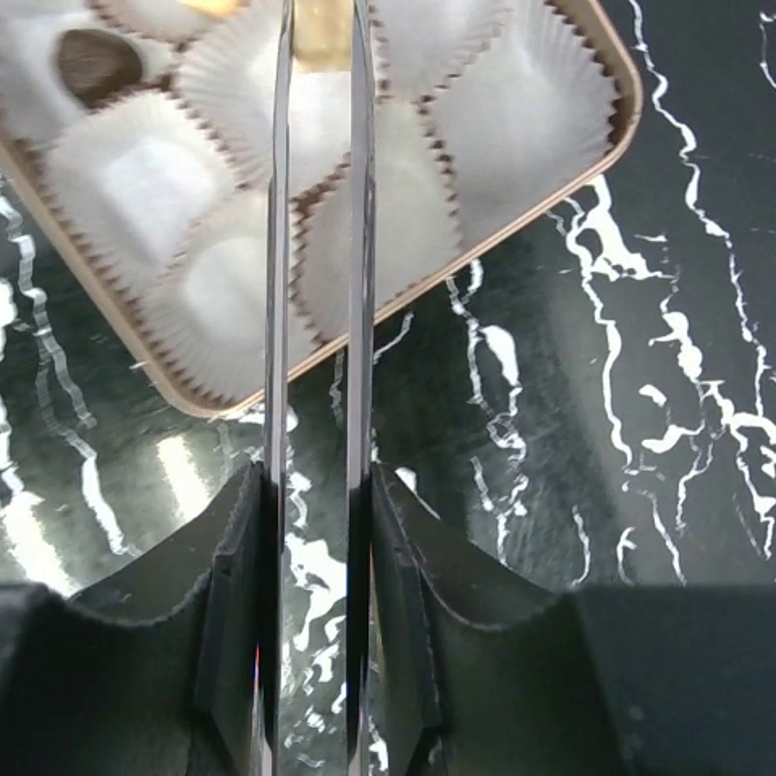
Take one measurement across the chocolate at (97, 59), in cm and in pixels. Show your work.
Real span ≈ 3.1 cm
Opposite edges: (62, 80), (128, 42)
Span in pixels = √((128 - 62)² + (80 - 42)²) = 76 px
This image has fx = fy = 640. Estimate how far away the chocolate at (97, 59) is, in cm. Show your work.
Distance = focal length × real span / span in pixels = 640 × 3.1 / 76 = 26.1 cm
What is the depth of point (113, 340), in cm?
28.5
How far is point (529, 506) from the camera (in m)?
0.278
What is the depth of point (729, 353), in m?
0.256
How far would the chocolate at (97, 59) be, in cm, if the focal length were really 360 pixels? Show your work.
Distance = focal length × real span / span in pixels = 360 × 3.1 / 76 = 14.7 cm
